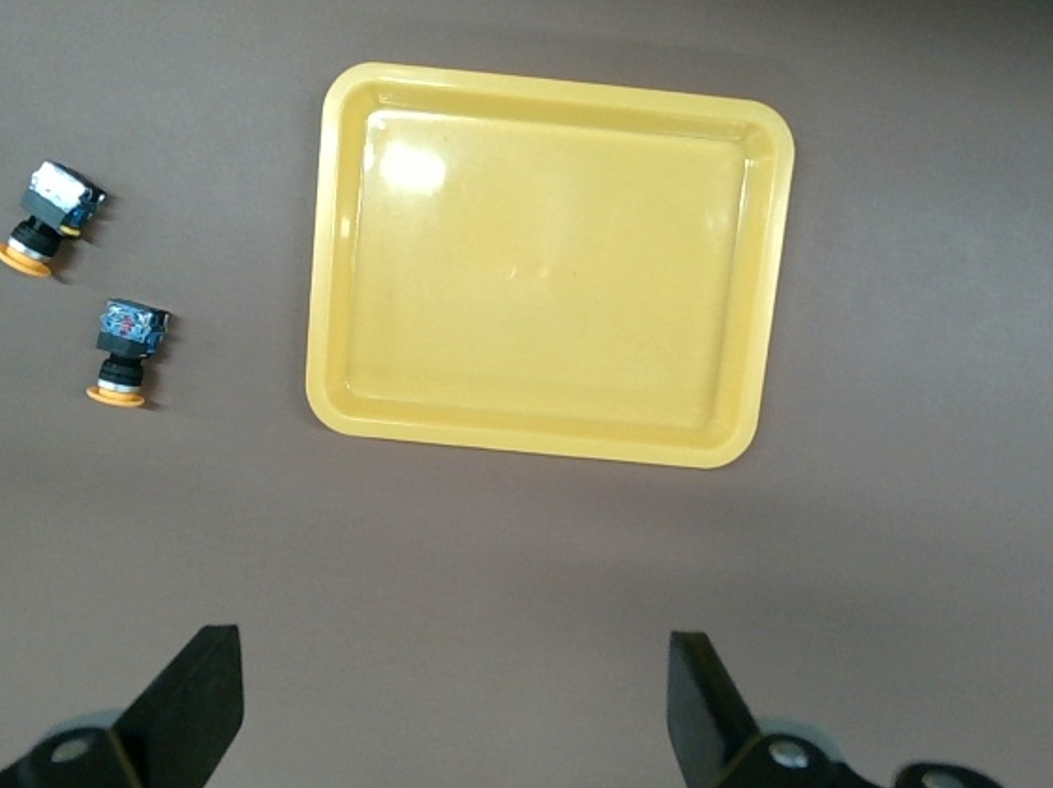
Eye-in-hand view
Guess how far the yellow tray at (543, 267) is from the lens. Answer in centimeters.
55 centimeters.

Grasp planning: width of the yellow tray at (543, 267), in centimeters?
34 centimeters.

